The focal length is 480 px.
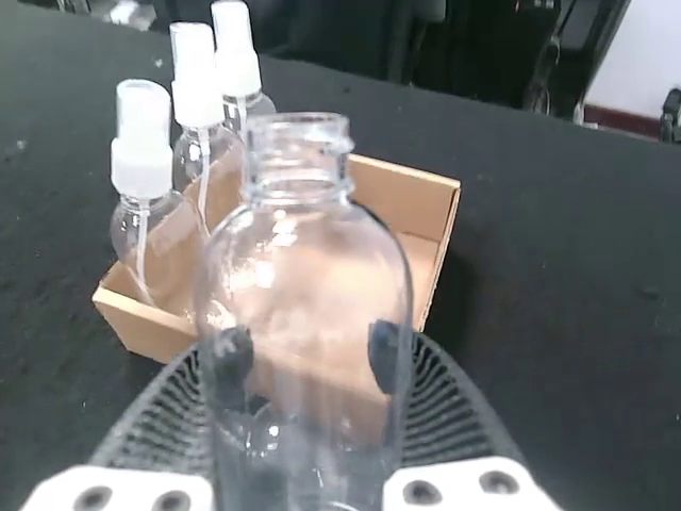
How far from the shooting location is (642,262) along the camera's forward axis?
0.991 feet

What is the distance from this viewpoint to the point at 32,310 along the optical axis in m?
0.278

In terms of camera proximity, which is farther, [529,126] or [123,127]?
[529,126]

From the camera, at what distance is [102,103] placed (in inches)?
15.49

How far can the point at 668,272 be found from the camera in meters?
0.298

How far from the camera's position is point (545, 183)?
34.5 cm

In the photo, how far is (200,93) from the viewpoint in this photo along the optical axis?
234 millimetres

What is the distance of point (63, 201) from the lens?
328 mm

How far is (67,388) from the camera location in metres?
0.250

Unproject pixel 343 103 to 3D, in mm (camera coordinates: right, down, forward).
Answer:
(8, -124, 408)

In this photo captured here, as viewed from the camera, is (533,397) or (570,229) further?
(570,229)

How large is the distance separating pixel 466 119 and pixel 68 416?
0.339 m

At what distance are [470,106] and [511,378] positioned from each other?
0.238 m

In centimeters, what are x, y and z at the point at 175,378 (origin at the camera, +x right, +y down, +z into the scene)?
(-3.3, 2.7, 10.1)

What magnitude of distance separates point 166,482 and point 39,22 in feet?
1.834

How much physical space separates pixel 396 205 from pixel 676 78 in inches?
66.87

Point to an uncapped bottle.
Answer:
[299,245]

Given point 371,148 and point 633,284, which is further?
point 371,148
